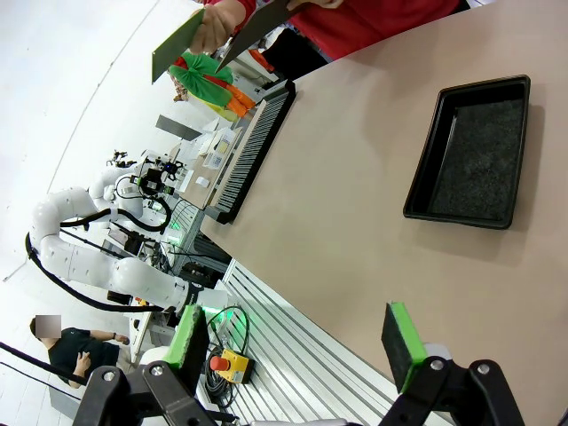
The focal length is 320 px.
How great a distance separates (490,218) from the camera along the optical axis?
0.850 feet

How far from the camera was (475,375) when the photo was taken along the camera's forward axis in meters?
0.080

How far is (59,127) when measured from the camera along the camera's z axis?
166.49 inches

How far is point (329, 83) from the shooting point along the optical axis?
76.1 cm

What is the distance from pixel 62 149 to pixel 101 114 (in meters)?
0.900

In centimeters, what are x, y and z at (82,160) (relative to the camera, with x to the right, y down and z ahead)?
(-338.7, -99.2, 452.0)

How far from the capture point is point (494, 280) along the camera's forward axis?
25.5 cm

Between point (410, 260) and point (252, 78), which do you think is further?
point (252, 78)

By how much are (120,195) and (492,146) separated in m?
1.123

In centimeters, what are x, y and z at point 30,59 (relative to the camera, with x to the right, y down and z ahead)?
(-430.6, -271.8, 363.3)

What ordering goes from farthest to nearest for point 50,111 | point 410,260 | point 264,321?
point 50,111 → point 264,321 → point 410,260

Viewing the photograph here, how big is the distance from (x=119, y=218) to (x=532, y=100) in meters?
1.229

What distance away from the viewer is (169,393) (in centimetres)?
8.4

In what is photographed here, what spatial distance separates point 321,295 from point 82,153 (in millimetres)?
5447

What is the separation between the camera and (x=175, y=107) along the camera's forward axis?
507.9 centimetres

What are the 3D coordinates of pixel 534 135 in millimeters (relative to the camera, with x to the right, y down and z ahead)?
(271, -92, 263)

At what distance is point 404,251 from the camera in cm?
36.8

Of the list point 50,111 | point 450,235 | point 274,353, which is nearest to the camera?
point 450,235

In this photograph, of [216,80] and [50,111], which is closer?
[216,80]

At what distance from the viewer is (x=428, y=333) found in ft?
0.957

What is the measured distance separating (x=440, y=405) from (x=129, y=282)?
0.936 meters

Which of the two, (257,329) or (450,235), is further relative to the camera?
(257,329)

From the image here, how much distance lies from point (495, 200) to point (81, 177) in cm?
566.8
